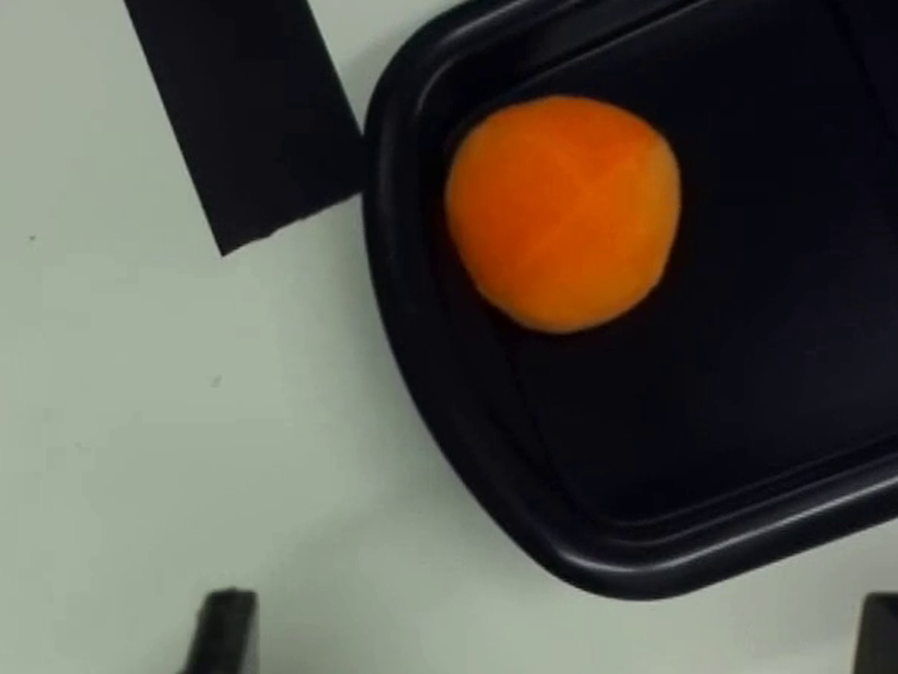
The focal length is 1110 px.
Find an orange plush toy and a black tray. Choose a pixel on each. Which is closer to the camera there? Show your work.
Orange plush toy: pixel (561, 213), depth ≈ 25.3 cm
Black tray: pixel (817, 241), depth ≈ 28.1 cm
Compare the depths: 25.3 < 28.1
Closer: orange plush toy
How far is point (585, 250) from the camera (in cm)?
25.6
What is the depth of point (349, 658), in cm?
31.0
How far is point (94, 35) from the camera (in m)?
0.327
